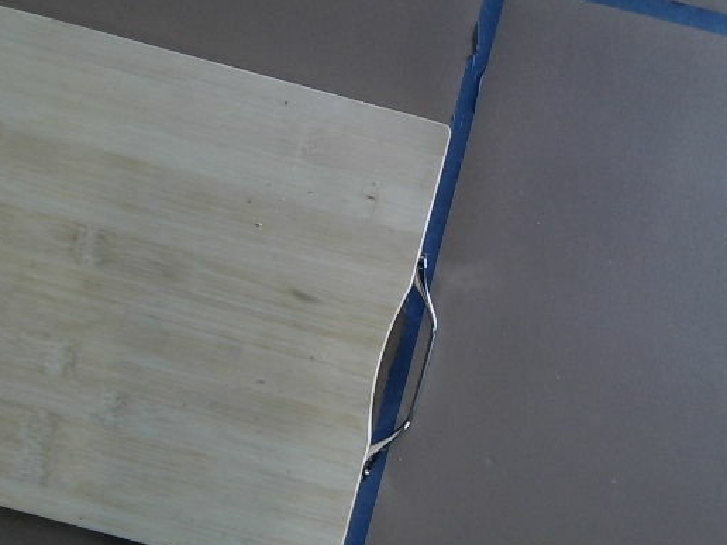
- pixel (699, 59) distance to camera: 323 mm.
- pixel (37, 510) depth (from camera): 342 mm.
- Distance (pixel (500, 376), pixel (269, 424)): 121 mm.
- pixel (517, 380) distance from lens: 336 mm.
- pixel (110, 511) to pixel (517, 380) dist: 219 mm.
